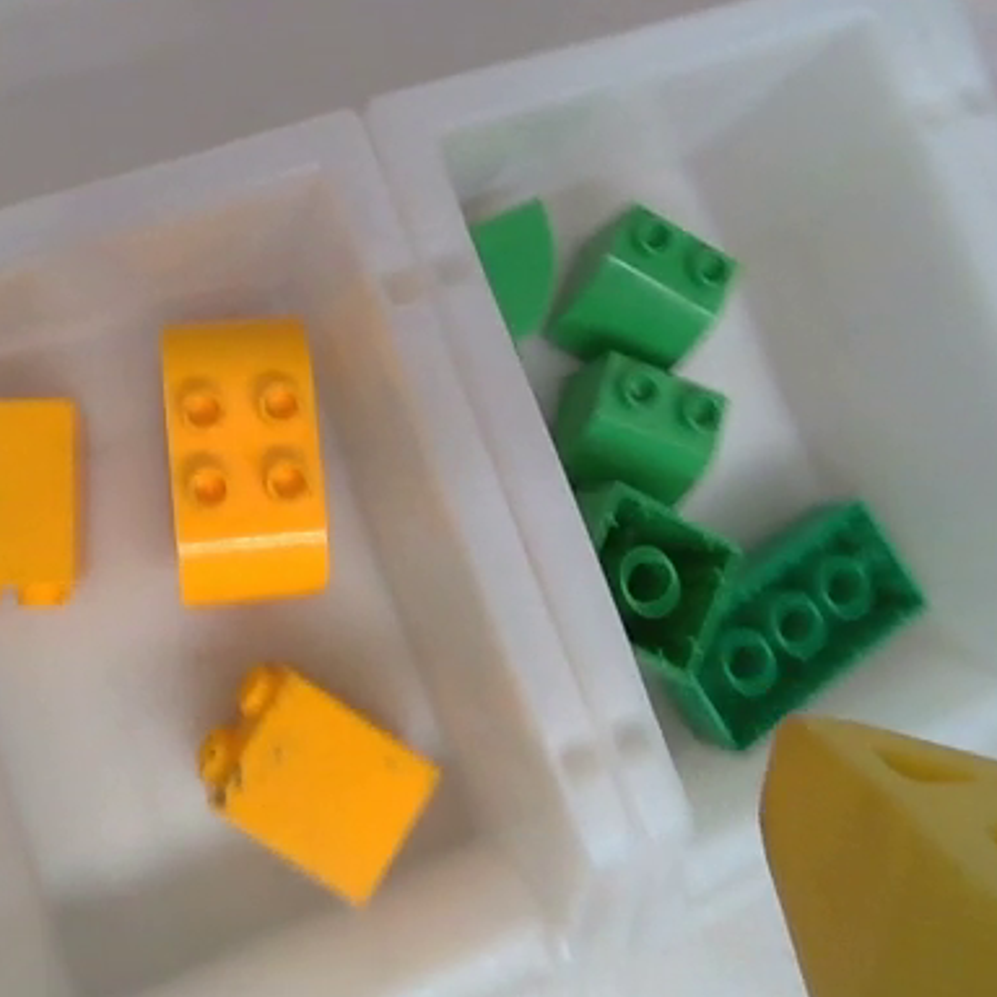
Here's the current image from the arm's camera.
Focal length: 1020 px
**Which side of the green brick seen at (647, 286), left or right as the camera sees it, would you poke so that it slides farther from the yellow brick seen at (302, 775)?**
left

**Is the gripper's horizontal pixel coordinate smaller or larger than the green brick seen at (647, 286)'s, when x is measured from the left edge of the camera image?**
smaller

